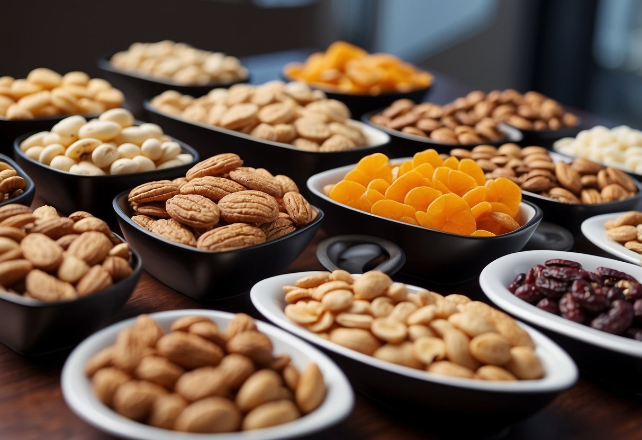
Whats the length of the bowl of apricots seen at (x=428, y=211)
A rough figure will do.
15 centimeters
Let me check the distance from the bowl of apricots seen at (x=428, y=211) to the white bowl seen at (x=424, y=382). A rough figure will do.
17 centimeters
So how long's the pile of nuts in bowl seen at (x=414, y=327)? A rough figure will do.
14 centimeters
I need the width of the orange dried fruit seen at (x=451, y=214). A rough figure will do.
3 centimeters
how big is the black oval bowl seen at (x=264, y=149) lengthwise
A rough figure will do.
18 centimeters
